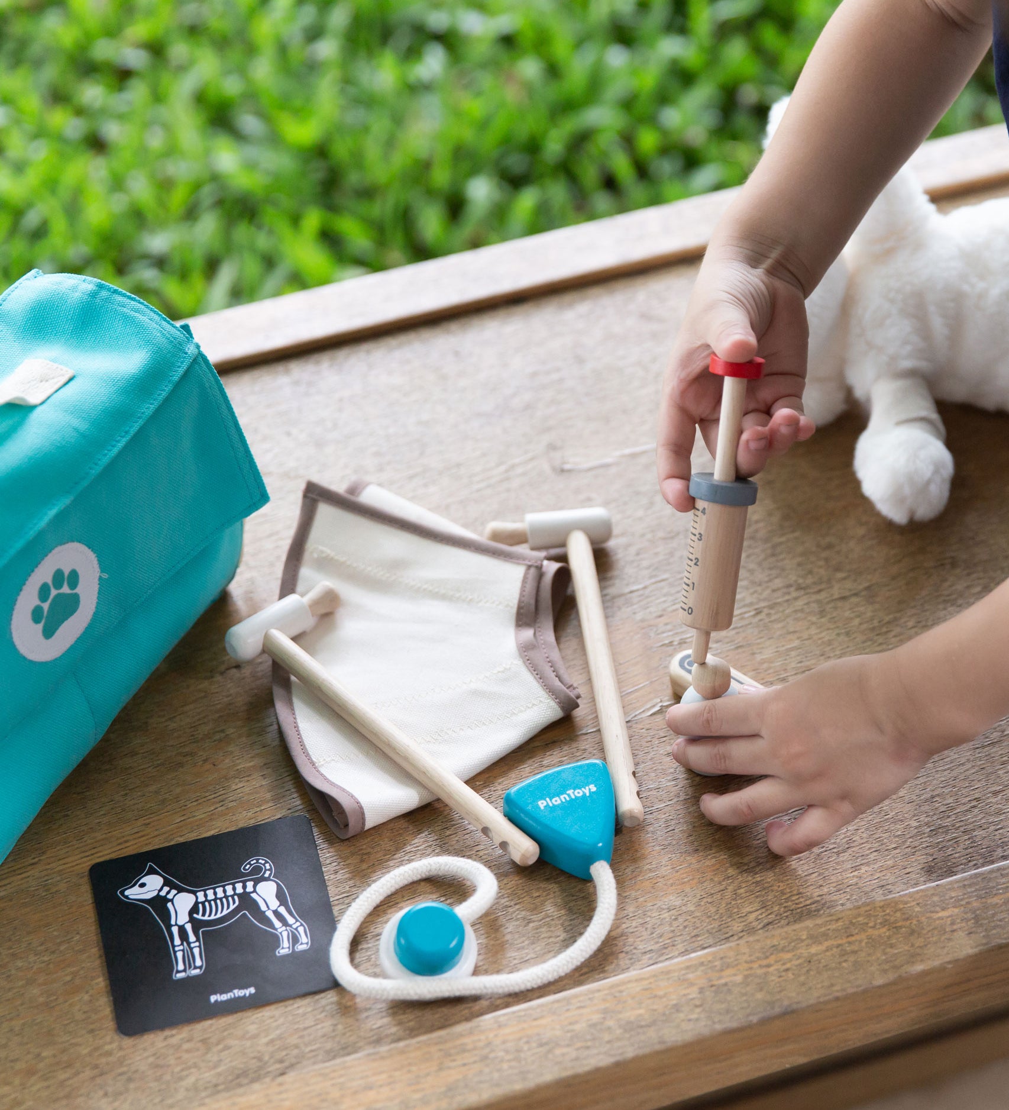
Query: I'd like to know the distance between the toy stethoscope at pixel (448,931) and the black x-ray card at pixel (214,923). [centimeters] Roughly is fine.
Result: 10 cm
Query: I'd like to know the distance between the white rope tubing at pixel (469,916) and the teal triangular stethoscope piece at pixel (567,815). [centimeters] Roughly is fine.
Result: 6 cm
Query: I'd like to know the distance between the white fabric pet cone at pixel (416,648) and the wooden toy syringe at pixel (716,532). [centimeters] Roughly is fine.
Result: 17 cm
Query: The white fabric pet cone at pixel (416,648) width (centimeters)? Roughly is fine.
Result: 14 cm
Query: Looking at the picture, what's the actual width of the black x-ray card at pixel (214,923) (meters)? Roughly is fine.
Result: 0.10 m
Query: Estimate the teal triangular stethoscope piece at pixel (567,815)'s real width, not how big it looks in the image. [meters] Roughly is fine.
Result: 0.05 m
